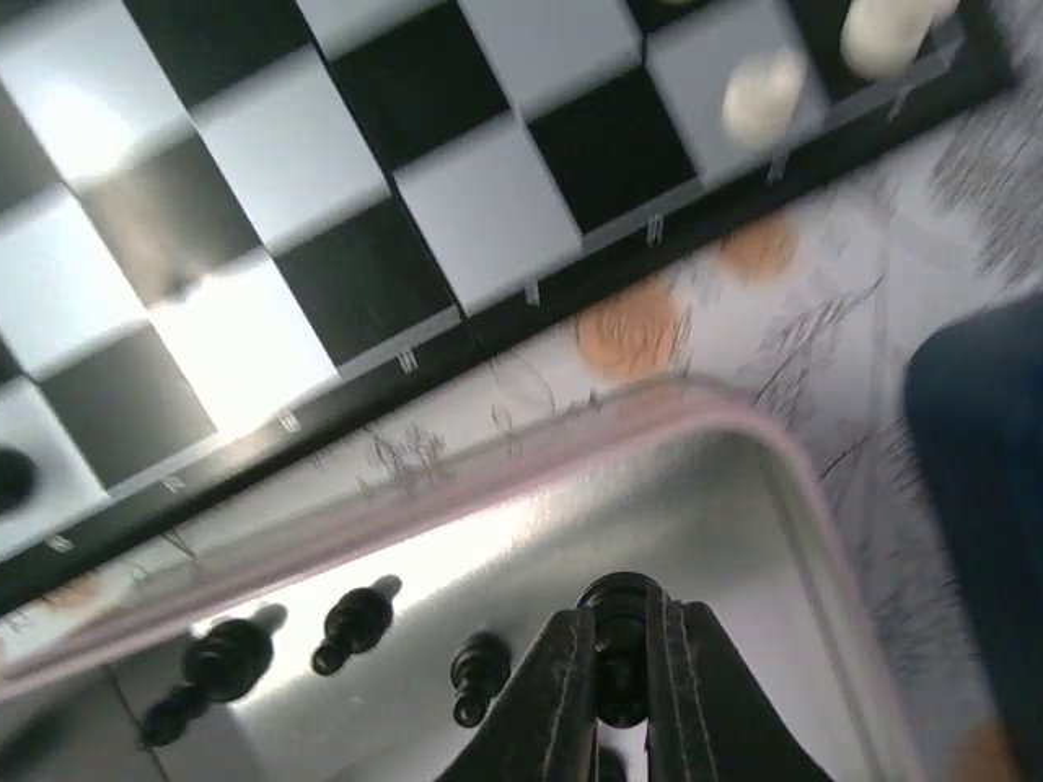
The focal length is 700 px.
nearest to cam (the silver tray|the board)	The board
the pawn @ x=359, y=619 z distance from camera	18cm
